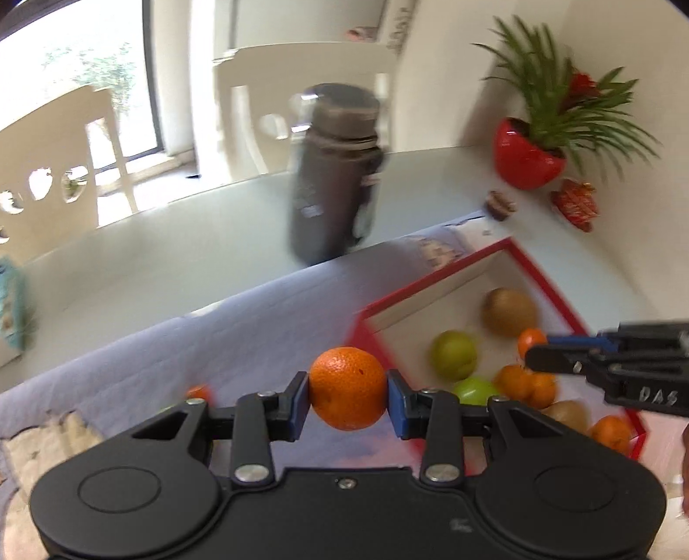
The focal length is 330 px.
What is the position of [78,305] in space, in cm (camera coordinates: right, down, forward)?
(-30.6, 2.3, 28.2)

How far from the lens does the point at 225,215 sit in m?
0.394

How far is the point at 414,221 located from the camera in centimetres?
44.2

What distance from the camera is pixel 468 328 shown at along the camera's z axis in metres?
0.327

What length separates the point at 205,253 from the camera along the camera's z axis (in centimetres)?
35.4

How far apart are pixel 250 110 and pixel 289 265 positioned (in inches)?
10.91

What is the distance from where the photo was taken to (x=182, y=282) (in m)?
0.327

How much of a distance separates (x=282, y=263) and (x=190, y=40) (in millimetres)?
1282

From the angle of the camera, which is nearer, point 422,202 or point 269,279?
point 269,279

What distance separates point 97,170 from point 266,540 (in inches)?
20.91

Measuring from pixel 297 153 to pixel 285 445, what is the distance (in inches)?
9.76

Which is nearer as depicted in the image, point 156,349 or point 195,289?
point 156,349

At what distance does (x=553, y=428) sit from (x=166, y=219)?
0.436 m

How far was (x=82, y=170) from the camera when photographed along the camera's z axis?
0.349m

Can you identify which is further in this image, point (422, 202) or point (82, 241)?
point (422, 202)

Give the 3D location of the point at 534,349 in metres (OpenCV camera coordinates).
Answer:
(0.107, 0.038, 0.158)

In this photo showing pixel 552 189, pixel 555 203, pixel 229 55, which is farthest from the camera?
pixel 552 189

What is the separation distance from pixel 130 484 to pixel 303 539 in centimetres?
3.7

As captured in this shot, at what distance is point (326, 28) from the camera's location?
71.0cm

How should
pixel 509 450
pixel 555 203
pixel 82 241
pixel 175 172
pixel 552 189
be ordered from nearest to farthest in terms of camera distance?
pixel 509 450 → pixel 82 241 → pixel 555 203 → pixel 552 189 → pixel 175 172

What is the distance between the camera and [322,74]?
1.569ft

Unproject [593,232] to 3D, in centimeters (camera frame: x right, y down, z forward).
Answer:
(54.5, -11.5, 55.9)

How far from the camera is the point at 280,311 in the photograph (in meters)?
0.289
